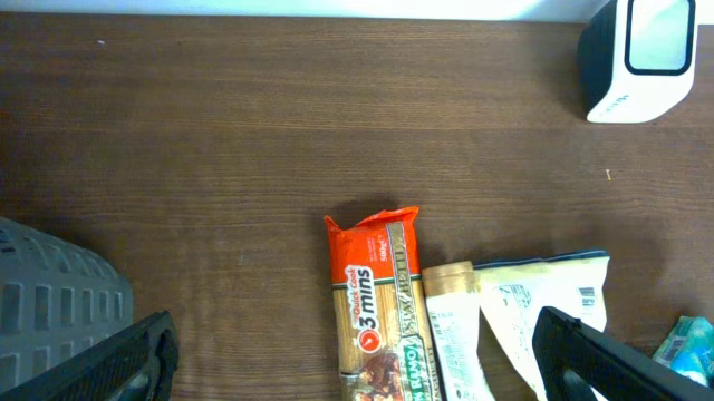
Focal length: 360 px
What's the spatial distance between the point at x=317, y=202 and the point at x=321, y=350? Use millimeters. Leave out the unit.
145
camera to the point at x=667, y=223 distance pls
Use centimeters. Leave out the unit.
40.3
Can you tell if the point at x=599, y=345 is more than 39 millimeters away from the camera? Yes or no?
Yes
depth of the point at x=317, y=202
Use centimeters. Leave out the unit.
37.9
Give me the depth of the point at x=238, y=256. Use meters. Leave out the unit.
0.359
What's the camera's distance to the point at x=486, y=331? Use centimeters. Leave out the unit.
35.7
